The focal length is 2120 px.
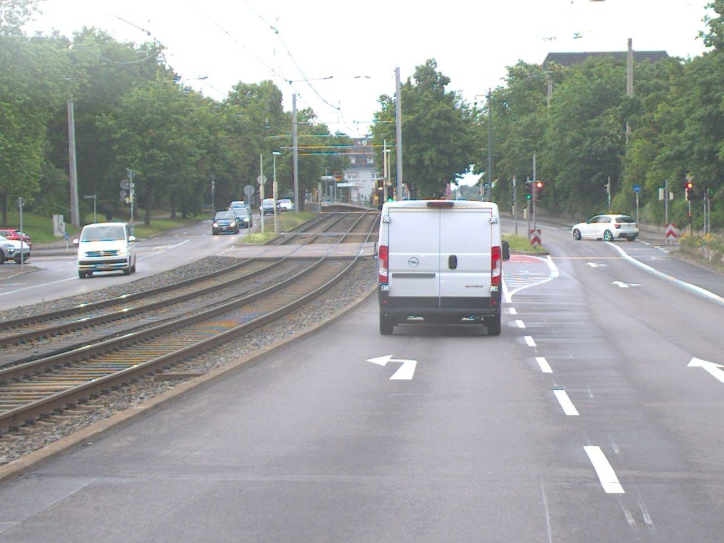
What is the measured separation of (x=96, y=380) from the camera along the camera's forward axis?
81.4ft

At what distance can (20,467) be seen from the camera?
46.2 ft

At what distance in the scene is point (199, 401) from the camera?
2061cm

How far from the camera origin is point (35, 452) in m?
15.1

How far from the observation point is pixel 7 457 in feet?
47.8

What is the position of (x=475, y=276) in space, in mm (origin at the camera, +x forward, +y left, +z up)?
(33855, -1804, -74)

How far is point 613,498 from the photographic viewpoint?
1316 cm

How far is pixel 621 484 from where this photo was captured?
13989mm

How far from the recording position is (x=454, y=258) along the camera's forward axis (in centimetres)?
3385

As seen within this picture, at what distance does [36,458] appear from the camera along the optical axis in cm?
1459

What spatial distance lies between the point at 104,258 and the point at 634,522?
6713 centimetres

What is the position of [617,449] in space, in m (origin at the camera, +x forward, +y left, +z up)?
(16.27, -1.96, -1.36)

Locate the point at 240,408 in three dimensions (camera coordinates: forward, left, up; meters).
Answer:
(19.83, 1.14, -1.27)
